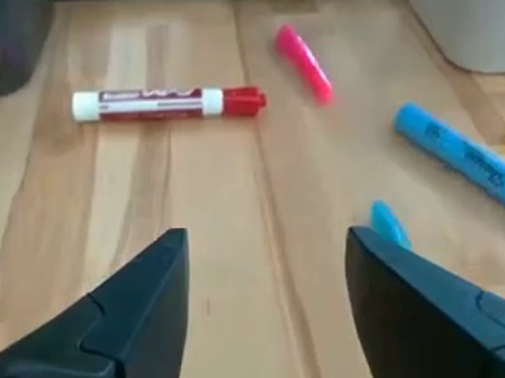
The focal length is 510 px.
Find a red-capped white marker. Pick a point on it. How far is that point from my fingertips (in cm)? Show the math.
Where the fingertips would meet: pixel (277, 254), depth ≈ 10.9 cm
Red-capped white marker: pixel (202, 102), depth ≈ 32.1 cm
Forward = object depth − fingertip depth = 32.1 − 10.9 = 21.2 cm
Right of the fingertips ≈ -2.6 cm
Down from the fingertips ≈ -5.9 cm
Total distance = √(forward² + right² + down²) = √(21.2² + (-2.6)² + (-5.9)²) = 22.2 cm
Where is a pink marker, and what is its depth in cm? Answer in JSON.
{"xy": [291, 47], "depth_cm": 37.7}
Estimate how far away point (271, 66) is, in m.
0.374
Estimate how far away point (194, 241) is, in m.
0.264
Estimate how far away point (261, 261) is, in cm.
25.6
